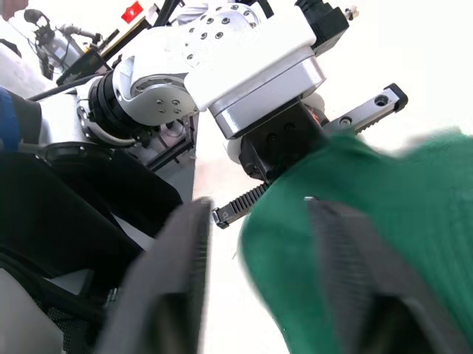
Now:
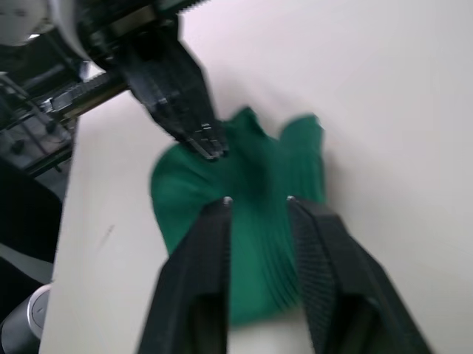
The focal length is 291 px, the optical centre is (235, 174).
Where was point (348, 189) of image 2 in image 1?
out of view
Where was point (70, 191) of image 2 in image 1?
hidden
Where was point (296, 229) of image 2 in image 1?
on the gripper
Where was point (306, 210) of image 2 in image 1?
on the gripper
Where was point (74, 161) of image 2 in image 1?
[204, 182]
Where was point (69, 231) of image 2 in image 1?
hidden
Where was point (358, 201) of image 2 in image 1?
out of view
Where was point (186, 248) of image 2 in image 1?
on the gripper
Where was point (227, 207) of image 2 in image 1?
on the gripper
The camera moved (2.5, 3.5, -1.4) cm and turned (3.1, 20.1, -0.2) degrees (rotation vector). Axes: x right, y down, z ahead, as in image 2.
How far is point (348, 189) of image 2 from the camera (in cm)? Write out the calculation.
In image 1: out of view, so can't triangulate
Depth by eye ~ 15.8 cm
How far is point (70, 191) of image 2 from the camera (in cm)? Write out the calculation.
In image 1: hidden, so can't triangulate
Depth by eye ~ 25.1 cm
